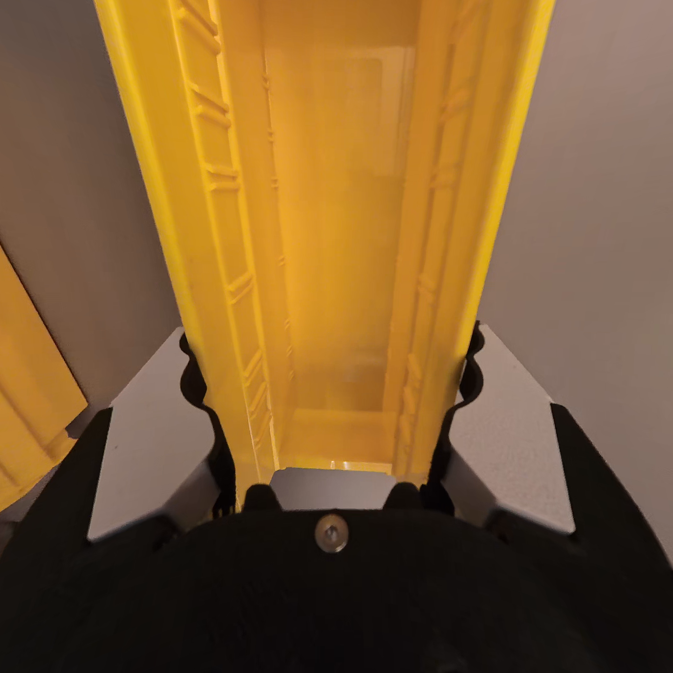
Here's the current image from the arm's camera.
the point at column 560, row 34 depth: 14 centimetres
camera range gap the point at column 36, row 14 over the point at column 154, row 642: 10 centimetres
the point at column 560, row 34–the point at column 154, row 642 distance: 25 centimetres
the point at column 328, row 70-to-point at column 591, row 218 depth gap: 3 centimetres
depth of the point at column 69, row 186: 18 centimetres
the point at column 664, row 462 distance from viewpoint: 26 centimetres
